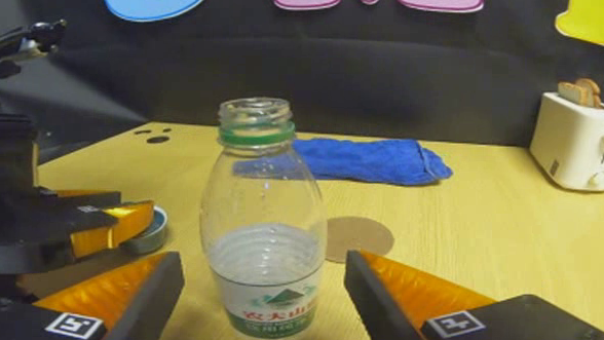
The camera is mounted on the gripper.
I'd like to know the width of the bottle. Approx. 0.068 meters.
